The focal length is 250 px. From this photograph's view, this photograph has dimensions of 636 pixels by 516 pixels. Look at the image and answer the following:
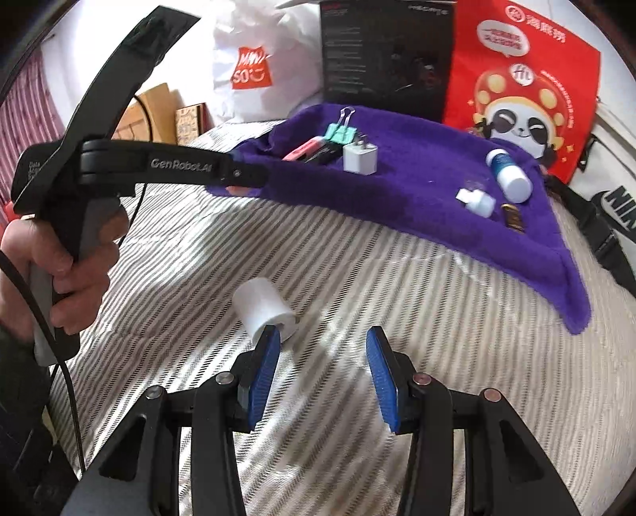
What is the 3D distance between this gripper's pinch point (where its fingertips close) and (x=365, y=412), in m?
0.05

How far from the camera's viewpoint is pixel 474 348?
0.13m

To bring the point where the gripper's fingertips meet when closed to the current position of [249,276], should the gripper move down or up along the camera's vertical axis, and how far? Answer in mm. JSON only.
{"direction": "up", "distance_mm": 32}

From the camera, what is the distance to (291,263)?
177 millimetres

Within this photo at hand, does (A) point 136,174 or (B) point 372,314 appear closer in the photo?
(A) point 136,174

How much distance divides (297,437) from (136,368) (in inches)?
4.81

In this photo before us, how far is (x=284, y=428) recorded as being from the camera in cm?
10.7

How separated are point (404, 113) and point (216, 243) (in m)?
0.34

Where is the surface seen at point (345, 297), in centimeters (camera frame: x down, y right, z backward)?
(1.8, 1.4, -15.7)

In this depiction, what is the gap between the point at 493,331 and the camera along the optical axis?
0.13 metres

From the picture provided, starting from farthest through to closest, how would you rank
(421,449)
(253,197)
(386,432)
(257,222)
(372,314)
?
(253,197) > (257,222) > (372,314) > (386,432) > (421,449)

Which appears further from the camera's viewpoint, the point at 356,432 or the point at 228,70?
the point at 228,70

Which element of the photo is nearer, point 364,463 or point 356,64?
point 364,463

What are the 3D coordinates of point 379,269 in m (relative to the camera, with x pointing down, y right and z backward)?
(0.000, 0.039, -0.169)

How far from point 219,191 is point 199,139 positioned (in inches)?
10.30

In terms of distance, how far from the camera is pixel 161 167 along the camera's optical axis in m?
0.08

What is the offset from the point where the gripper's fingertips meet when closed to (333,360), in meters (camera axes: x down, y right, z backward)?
(0.014, 0.005, -0.002)

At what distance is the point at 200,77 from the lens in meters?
0.52

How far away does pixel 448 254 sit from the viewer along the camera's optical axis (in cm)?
17.3

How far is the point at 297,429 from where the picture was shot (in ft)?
0.35

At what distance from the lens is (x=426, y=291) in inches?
6.12

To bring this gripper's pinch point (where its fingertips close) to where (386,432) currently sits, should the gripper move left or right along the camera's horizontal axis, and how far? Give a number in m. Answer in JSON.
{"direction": "right", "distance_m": 0.031}

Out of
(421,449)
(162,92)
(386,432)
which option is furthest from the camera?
(162,92)

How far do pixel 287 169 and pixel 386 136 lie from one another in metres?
0.18

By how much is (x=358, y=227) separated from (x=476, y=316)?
4.50 inches

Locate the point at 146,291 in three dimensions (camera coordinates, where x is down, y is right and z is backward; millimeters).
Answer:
(18, -149, -167)

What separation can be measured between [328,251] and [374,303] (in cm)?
5.4
